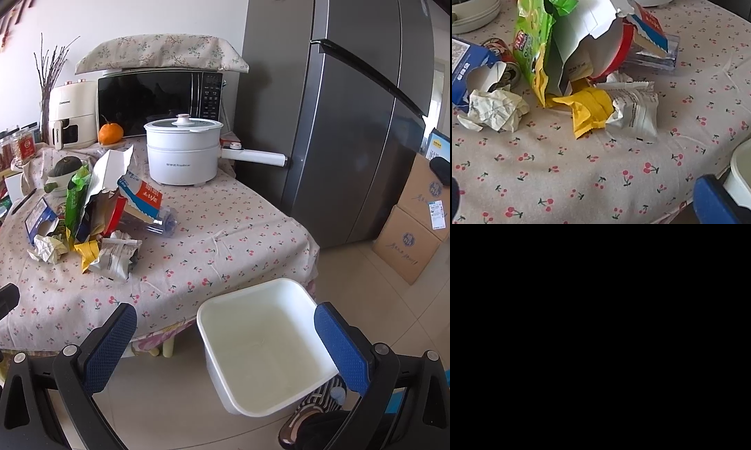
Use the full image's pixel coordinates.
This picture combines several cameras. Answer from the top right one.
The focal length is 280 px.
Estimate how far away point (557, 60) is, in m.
0.333
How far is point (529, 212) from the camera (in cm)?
26.0
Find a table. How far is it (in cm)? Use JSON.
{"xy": [569, 177], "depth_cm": 28.2}
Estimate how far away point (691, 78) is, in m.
0.396
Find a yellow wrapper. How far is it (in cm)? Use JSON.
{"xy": [587, 109], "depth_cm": 31.1}
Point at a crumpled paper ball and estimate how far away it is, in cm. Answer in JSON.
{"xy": [495, 112], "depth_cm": 32.9}
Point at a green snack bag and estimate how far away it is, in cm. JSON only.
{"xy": [537, 32], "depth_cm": 32.9}
